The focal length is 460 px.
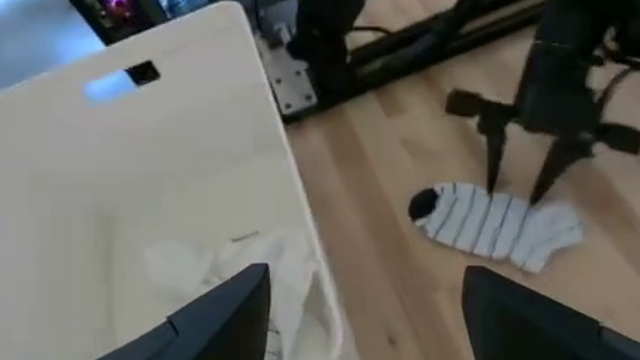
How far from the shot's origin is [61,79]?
445mm

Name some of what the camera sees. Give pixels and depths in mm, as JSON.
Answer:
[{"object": "striped sock", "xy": [499, 220], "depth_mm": 483}]

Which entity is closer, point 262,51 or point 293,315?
point 293,315

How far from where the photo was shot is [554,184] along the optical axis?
49.1cm

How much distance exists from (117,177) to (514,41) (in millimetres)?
537

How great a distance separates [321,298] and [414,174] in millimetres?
187

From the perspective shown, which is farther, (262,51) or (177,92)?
(262,51)

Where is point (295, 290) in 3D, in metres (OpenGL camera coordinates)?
(-0.024, -0.109, -0.449)

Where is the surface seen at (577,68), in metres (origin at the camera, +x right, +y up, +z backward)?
(0.222, 0.096, -0.394)

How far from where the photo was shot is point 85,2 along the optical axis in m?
1.83

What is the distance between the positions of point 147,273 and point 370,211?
269 mm

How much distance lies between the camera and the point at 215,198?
22.15 inches

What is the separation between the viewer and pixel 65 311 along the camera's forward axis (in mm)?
444

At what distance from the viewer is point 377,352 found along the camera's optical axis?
0.44 metres

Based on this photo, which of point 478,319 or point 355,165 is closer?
point 478,319

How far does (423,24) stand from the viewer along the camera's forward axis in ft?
2.12

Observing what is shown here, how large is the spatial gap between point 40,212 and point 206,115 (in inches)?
7.86

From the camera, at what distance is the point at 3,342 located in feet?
1.19
